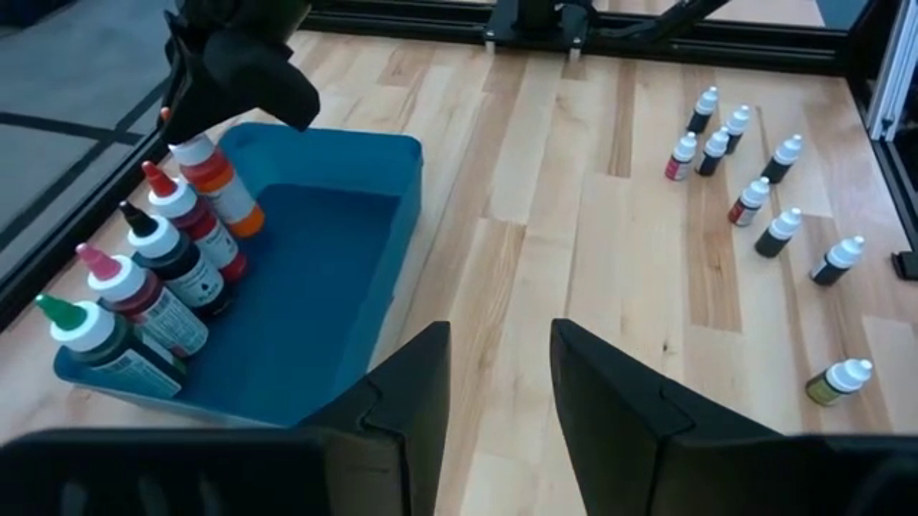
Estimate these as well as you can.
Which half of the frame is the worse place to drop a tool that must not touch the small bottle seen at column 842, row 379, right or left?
right
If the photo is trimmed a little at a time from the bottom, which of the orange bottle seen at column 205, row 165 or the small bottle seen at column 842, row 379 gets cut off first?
the small bottle
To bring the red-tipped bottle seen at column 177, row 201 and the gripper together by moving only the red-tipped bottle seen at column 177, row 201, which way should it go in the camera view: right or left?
right
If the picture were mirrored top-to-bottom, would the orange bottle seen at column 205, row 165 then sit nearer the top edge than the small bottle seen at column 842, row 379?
no
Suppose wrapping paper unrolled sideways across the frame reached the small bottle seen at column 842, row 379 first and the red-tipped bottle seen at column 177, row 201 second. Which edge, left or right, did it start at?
right
